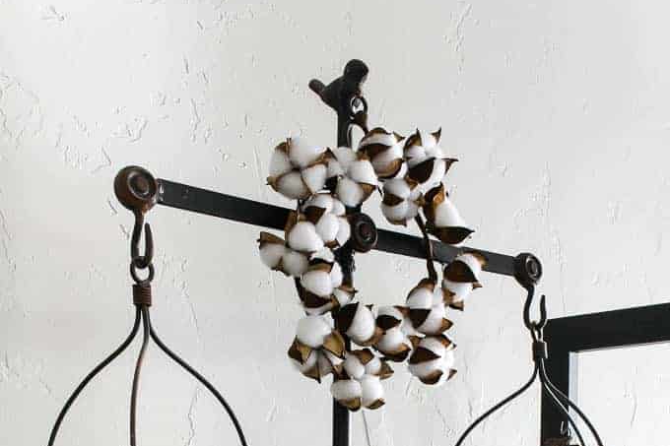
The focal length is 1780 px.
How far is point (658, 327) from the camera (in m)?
2.047
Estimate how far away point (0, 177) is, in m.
1.795
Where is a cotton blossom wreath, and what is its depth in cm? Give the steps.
Location: (324, 278)
Edges: (362, 139), (382, 405)
Span in pixels = sqrt((382 - 362)**2 + (405 - 139)**2) = 267 px
Physical span ~ 24.0 cm
Distance = focal length * physical span / span in pixels = 1780 * 24.0 / 267 = 160.0 cm
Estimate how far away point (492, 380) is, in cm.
231.4
